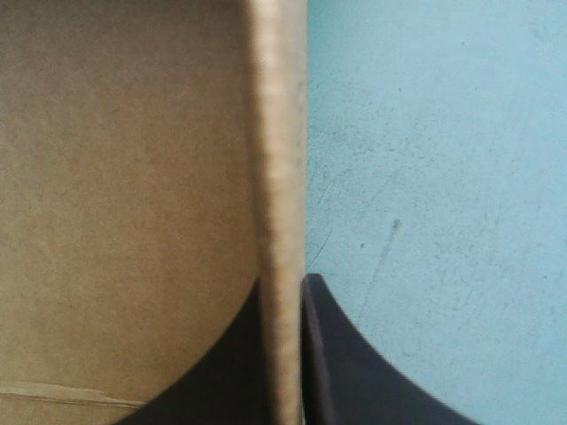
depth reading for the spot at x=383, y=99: 0.46 m
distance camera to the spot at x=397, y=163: 0.43 m
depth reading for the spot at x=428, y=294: 0.39 m
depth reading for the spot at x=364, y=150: 0.44 m
